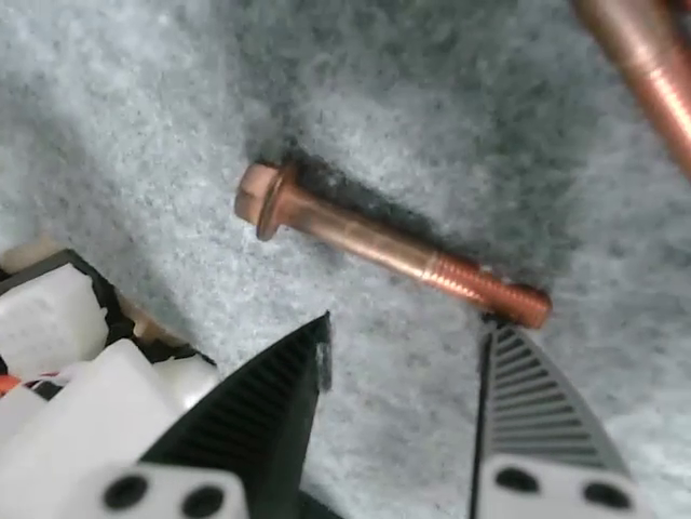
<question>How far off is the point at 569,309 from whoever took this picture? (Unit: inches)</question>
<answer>It's 4.6 in away.</answer>
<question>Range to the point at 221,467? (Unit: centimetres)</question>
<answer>The camera is 8.4 cm from the point at 221,467.</answer>
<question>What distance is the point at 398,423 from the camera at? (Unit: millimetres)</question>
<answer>Roughly 159 mm.</answer>
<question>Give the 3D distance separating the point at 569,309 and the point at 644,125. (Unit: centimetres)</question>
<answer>Close to 4.5 cm.</answer>
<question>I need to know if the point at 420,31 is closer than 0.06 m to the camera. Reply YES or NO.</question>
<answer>NO</answer>
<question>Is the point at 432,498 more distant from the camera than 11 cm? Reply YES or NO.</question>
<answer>YES</answer>
